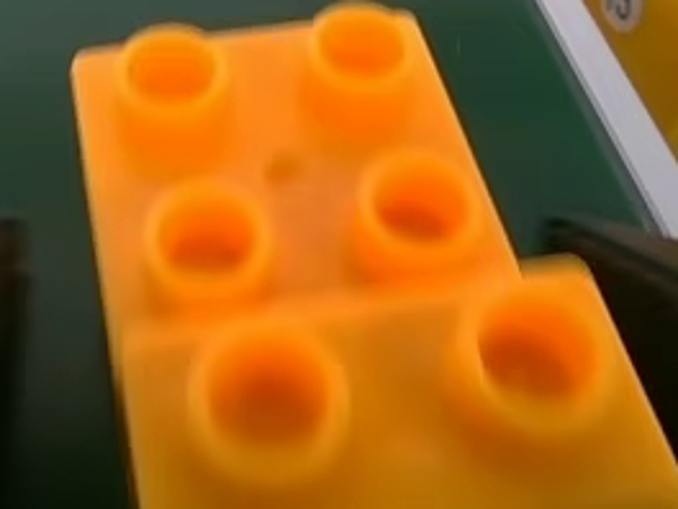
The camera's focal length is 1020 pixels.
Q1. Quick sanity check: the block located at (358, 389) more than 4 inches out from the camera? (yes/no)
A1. No

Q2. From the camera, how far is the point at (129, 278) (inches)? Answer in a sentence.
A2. The range from the camera to the point at (129, 278) is 3.3 inches.

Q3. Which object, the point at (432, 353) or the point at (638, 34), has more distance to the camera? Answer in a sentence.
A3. Of the point at (432, 353) and the point at (638, 34), the one sitting further away is the point at (638, 34).

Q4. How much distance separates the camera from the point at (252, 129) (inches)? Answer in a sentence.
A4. The camera is separated from the point at (252, 129) by 3.7 inches.

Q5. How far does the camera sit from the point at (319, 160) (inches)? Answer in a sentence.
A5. The camera sees the point at (319, 160) at a depth of 3.6 inches.

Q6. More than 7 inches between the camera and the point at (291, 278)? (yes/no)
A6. No

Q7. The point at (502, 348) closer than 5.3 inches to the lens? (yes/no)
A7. Yes

